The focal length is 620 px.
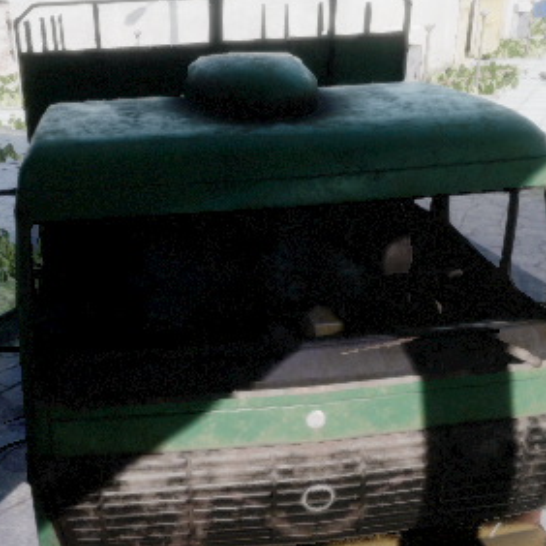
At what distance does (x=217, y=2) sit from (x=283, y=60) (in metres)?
1.69

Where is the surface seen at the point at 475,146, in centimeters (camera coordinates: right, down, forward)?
(102, -67, 342)

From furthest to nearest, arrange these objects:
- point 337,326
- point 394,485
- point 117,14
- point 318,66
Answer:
point 117,14 > point 318,66 > point 337,326 > point 394,485

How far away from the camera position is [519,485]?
145 inches

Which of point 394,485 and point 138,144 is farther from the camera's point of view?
point 394,485

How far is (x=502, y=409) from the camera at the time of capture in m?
3.52

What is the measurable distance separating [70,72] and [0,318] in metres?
4.99

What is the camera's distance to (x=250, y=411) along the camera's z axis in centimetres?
318

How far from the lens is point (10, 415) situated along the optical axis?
22.1ft

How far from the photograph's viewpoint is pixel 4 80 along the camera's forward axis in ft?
118

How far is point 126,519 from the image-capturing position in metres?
3.17

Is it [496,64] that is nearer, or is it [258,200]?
[258,200]

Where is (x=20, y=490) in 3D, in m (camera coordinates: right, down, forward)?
(-2.42, 2.07, 5.74)

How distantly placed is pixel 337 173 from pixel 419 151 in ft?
1.48

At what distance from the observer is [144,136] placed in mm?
3156

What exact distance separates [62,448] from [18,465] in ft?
11.8

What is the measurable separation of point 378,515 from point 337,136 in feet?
6.52

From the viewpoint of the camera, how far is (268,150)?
316 centimetres

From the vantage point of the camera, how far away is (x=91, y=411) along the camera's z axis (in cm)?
301

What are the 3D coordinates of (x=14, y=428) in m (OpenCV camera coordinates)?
(-2.86, 1.72, 6.59)

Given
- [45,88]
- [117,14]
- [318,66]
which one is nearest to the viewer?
[45,88]

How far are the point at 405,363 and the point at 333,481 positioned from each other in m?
0.70
